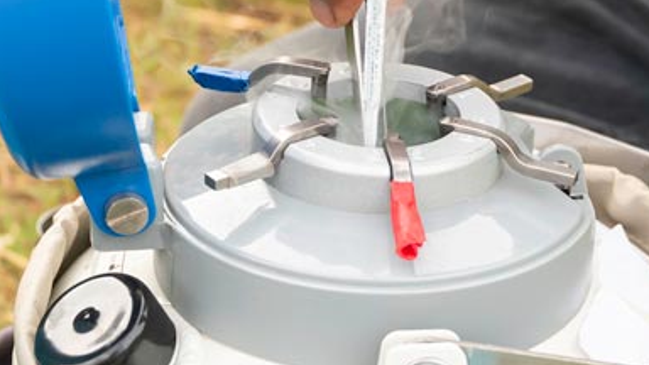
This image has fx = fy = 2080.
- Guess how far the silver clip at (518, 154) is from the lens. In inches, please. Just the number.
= 27.4
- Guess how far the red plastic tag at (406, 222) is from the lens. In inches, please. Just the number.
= 25.7
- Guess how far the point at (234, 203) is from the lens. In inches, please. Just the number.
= 27.2
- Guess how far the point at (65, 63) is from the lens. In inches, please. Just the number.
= 23.6
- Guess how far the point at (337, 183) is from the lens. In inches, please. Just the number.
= 26.7
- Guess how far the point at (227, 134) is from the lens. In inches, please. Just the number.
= 29.4
